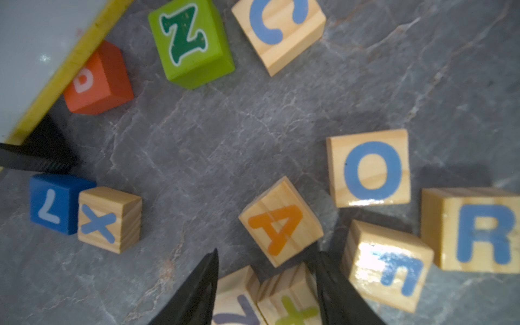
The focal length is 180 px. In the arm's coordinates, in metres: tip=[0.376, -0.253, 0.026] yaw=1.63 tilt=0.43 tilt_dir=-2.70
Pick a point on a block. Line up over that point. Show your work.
Block: pixel (369, 164)
Spot straight below the gripper: (263, 253)
Offset right in the picture ≈ 0.047 m
Offset up in the picture ≈ 0.050 m
Picture right, in the arm's axes = (cos(yaw), sin(yaw)) = (cos(1.63), sin(1.63)) = (-0.059, 0.998)
Picture up, in the arm's axes = (-sin(yaw), cos(yaw)) = (-0.998, -0.059)
Move = offset right × picture right + offset up × picture up = 0.047 × (-0.059, 0.998) + 0.050 × (-0.998, -0.059) = (-0.053, 0.044) m
Goal = tip + move = (0.376, -0.253) + (-0.053, 0.044) = (0.323, -0.209) m
Length of the move = √((-0.053)² + 0.044²) = 0.069 m
Already lined up (within 0.02 m)? 0.069 ≥ 0.02, so no
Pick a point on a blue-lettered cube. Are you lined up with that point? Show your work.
Blue-lettered cube: pixel (55, 190)
Spot straight below the gripper: (263, 253)
Offset right in the picture ≈ -0.123 m
Offset up in the picture ≈ 0.033 m
Picture right, in the arm's axes = (cos(yaw), sin(yaw)) = (cos(1.63), sin(1.63)) = (-0.059, 0.998)
Picture up, in the arm's axes = (-sin(yaw), cos(yaw)) = (-0.998, -0.059)
Move = offset right × picture right + offset up × picture up = -0.123 × (-0.059, 0.998) + 0.033 × (-0.998, -0.059) = (-0.026, -0.125) m
Goal = tip + move = (0.376, -0.253) + (-0.026, -0.125) = (0.350, -0.378) m
Length of the move = √((-0.026)² + (-0.125)²) = 0.128 m
Lined up (within 0.02 m)? 0.128 ≥ 0.02, so no
